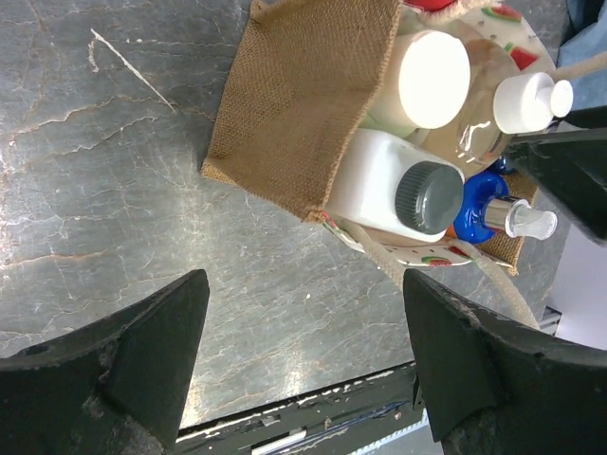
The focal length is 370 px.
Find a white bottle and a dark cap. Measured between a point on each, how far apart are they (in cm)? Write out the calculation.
White bottle: at (395, 189), depth ~ 17.9 cm
Dark cap: at (431, 189), depth ~ 17.2 cm
Offset in the image plane ~ 1.5 cm
Depth offset = 17.9 - 17.2 = 0.7 cm
Total distance = sqrt(offset in the image plane**2 + depth offset**2) = sqrt(1.5**2 + 0.7**2) = 1.7 cm
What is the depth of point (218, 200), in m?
0.308
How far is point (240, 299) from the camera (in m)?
0.346
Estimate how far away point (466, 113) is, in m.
0.213
